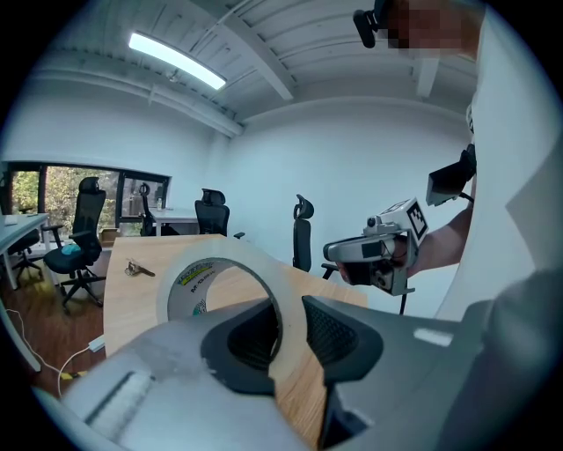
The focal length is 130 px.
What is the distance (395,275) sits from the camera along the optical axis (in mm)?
172

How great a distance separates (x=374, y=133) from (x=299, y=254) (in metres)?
1.489

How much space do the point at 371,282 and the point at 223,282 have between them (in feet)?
1.593

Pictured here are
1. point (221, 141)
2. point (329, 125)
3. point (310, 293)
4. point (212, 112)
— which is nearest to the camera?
point (310, 293)

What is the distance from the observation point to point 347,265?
207mm

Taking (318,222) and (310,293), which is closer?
(310,293)

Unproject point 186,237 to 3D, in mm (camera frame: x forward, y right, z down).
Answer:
(832, -706, 65)

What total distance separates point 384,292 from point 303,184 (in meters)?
1.491

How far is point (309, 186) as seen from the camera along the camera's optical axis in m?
1.487

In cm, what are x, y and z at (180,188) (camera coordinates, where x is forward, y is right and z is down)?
(213.8, -201.9, -76.8)

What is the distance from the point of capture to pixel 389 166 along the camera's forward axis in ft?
3.438

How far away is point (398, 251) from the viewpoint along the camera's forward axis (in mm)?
171

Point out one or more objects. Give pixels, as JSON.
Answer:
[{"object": "roll", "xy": [220, 269]}]

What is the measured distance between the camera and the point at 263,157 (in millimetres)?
1821

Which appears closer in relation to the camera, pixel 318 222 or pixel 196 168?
pixel 318 222

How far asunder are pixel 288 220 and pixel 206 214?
0.999 metres

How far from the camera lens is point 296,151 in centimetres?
156.0

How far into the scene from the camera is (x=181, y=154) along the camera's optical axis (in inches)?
76.35
